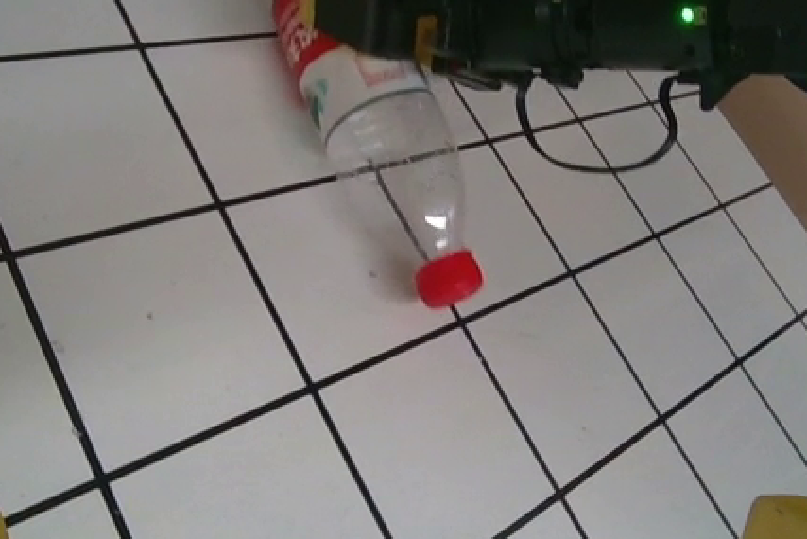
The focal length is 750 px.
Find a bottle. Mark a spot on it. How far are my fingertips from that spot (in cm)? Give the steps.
Where the fingertips would meet: pixel (374, 530), depth ≈ 9.4 cm
Bottle: pixel (377, 116), depth ≈ 38.7 cm
Forward = object depth - fingertip depth = 38.7 - 9.4 = 29.3 cm
Right of the fingertips ≈ 0.6 cm
Down from the fingertips ≈ -10.7 cm
Distance = √(forward² + right² + down²) = √(29.3² + 0.6² + (-10.7)²) = 31.2 cm
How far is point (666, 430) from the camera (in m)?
0.434
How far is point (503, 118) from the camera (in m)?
0.505
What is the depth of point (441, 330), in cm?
39.3
